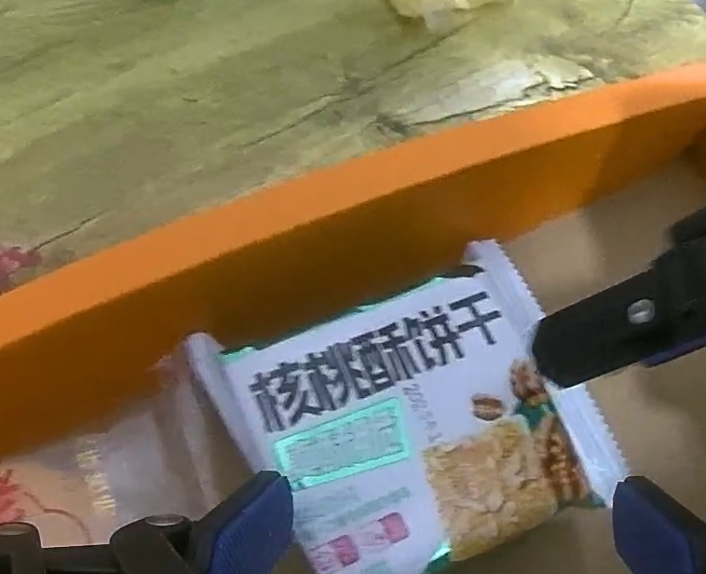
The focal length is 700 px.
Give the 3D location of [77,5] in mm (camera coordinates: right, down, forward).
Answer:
(-133, -132, 293)

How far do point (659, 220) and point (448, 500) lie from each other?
15.4 centimetres

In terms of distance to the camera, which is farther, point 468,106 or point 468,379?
point 468,106

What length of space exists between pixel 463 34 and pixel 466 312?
16.1 centimetres

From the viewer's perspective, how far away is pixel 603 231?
25.3cm

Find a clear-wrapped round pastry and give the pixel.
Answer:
(14, 512)

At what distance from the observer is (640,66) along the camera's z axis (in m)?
0.31

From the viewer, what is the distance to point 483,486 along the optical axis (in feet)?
0.57

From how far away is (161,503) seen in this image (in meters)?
0.17

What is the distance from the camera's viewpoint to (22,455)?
163 mm

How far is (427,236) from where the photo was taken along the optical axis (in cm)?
21.9

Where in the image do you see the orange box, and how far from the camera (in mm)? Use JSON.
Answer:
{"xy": [265, 233], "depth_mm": 183}

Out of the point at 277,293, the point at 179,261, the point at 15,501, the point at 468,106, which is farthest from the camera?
the point at 468,106

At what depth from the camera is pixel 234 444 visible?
0.18 m

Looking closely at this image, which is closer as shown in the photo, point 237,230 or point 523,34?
point 237,230

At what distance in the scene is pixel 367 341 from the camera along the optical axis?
189mm

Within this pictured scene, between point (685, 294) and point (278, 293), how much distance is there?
0.394 feet

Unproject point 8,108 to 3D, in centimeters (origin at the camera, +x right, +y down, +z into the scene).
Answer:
(-14.6, -7.5, 26.2)

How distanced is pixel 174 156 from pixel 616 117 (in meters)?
0.16
